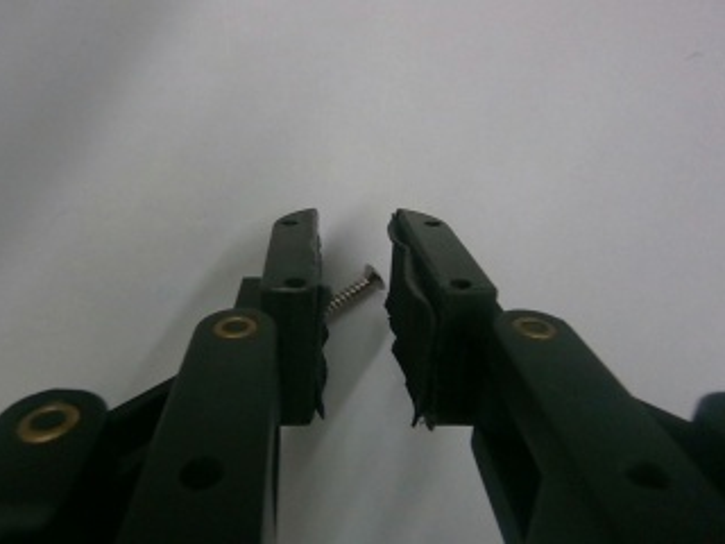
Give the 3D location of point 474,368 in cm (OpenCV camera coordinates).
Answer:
(1.9, 1.6, 8.4)

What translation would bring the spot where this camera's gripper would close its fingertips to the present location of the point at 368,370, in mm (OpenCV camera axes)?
(5, 28, 9)

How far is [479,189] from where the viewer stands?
0.13 metres

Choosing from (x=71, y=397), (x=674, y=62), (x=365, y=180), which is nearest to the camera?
(x=71, y=397)

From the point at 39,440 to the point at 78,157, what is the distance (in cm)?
7.8

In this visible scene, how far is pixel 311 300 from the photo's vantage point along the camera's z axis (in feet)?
0.25

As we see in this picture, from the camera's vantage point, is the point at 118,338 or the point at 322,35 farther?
the point at 322,35

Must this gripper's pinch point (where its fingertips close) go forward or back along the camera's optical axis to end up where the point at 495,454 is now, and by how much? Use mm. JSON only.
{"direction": "back", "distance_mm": 30}

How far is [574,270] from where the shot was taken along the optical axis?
135 millimetres

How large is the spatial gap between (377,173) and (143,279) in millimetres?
62

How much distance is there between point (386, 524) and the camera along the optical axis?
0.365 feet

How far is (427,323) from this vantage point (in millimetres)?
85

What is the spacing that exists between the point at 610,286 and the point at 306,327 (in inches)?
3.75

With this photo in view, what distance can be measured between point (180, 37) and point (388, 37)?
0.06 meters

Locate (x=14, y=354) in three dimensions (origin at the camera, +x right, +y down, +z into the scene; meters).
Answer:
(-0.074, 0.018, 0.098)

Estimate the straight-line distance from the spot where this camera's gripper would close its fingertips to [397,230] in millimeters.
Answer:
13

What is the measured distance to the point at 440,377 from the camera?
84mm

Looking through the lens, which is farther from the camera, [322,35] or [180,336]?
[322,35]

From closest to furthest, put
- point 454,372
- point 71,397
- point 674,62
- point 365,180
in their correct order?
1. point 71,397
2. point 454,372
3. point 365,180
4. point 674,62

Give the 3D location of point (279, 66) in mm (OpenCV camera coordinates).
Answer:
(-21, -53, 125)

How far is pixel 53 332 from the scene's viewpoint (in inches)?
3.98

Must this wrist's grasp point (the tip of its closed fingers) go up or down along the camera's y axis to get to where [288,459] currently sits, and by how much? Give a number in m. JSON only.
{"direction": "down", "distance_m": 0.046}

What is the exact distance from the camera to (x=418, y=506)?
0.373ft

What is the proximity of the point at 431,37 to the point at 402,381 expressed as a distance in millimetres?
94

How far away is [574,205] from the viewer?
5.45 inches

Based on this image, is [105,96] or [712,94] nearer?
[105,96]
